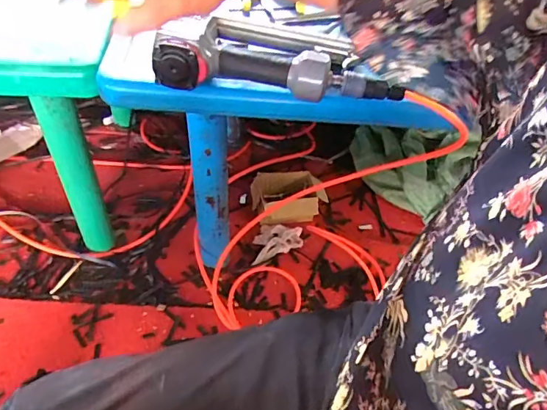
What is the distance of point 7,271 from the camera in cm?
94.9

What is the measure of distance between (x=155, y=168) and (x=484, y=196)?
103.5 cm

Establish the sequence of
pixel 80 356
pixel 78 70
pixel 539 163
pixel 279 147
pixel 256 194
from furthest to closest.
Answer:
pixel 279 147 > pixel 256 194 > pixel 80 356 > pixel 78 70 > pixel 539 163

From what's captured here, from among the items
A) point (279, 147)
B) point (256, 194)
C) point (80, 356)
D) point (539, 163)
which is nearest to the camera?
point (539, 163)

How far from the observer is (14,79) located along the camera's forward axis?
582 mm

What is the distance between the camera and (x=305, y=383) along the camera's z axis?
36.4cm

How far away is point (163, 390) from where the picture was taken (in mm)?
373

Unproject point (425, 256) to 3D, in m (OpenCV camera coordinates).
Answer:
(0.087, 0.029, 0.265)

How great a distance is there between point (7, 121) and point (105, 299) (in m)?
0.67

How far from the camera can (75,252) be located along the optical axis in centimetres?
96.8

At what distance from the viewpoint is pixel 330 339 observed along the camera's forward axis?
15.80 inches

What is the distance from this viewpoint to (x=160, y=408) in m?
0.37

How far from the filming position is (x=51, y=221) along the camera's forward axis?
1.05 metres

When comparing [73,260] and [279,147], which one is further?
[279,147]

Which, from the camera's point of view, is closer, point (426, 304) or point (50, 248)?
point (426, 304)

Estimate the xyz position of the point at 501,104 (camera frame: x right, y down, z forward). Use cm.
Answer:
(15.6, -6.9, 31.8)

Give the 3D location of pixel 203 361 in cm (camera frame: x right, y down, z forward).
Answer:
(-5.9, 13.2, 39.1)

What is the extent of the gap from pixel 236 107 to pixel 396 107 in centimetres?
19.9

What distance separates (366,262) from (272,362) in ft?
2.27

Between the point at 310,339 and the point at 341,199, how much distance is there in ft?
2.55

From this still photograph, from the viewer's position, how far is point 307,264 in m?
1.02

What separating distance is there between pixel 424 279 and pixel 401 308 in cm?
2.1

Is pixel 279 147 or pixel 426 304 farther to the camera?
pixel 279 147
